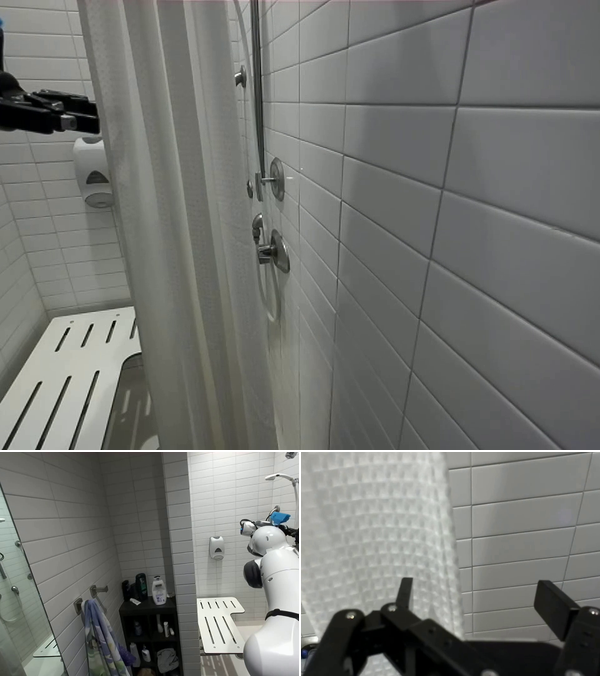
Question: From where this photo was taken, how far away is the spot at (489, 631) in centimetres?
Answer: around 70.9 centimetres

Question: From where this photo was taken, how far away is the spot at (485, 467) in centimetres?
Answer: around 45.7 centimetres

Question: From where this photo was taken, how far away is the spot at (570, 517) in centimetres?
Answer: around 53.0 centimetres

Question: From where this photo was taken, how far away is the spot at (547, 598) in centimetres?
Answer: around 15.2 centimetres

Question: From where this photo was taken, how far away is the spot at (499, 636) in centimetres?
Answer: around 72.5 centimetres

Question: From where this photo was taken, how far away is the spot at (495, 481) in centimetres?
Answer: around 47.2 centimetres

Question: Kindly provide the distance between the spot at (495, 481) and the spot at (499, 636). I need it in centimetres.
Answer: around 46.2 centimetres

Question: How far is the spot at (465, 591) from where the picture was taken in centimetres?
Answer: around 62.0 centimetres

